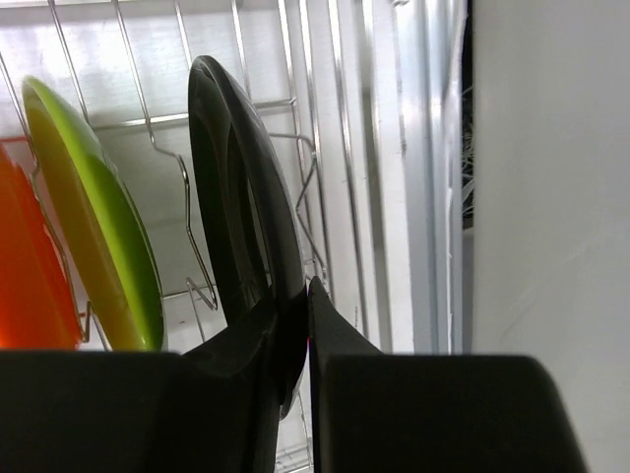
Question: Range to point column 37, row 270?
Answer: About 13 cm.

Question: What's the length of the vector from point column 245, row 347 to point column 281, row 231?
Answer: The distance is about 4 cm.

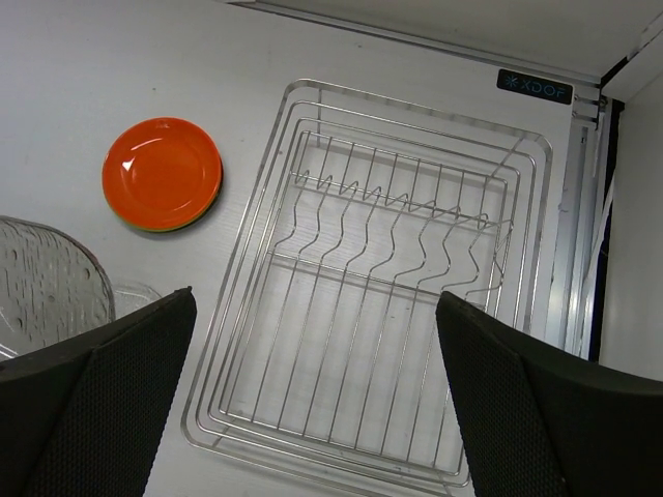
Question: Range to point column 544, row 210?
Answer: About 55 cm.

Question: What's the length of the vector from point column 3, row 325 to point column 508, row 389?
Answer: The distance is about 40 cm.

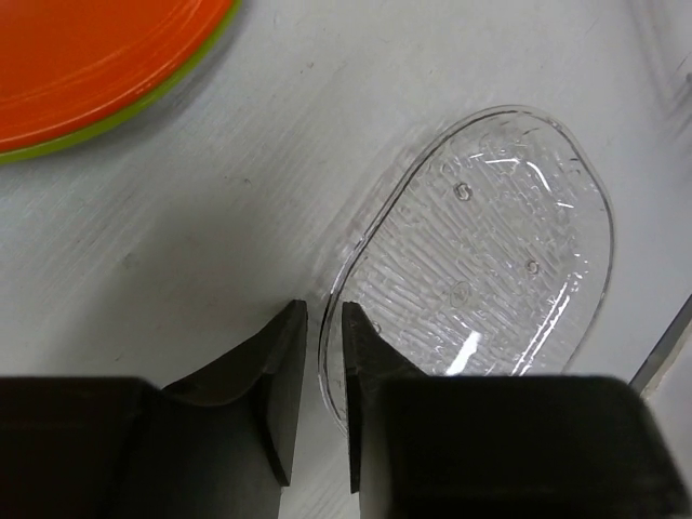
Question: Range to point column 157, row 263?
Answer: About 12 cm.

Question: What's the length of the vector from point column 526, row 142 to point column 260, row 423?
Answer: The distance is about 16 cm.

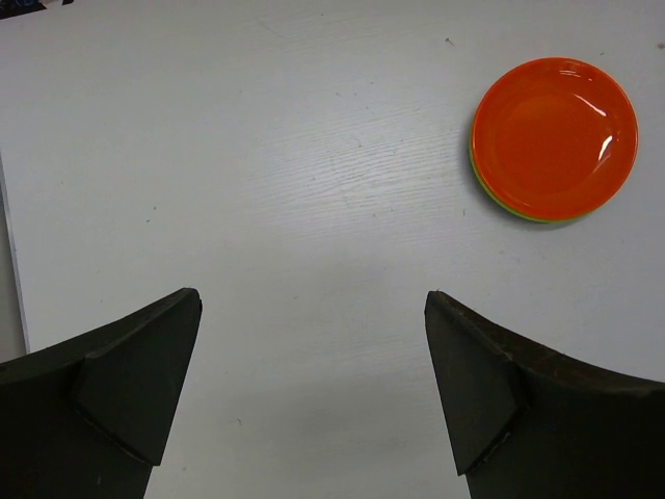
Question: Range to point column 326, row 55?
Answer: About 43 cm.

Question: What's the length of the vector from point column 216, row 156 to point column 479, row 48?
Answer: The distance is about 29 cm.

